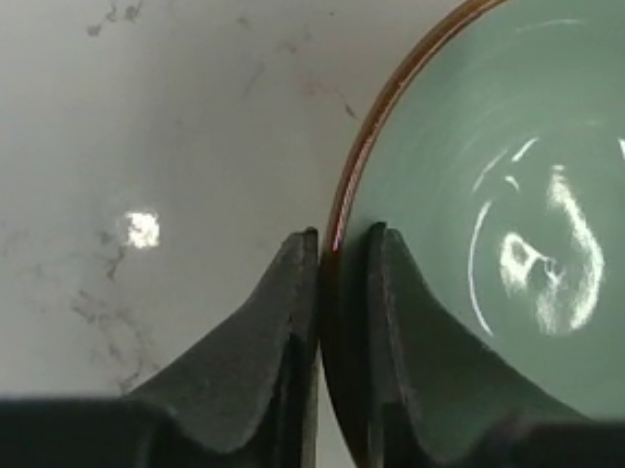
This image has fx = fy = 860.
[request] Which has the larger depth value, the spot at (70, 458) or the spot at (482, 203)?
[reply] The spot at (482, 203) is deeper.
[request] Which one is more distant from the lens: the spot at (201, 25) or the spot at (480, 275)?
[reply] The spot at (201, 25), it's more distant.
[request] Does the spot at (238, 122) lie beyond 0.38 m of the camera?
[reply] No.
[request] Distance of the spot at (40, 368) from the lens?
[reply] About 0.215 m.
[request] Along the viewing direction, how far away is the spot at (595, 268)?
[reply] 0.174 m or so.
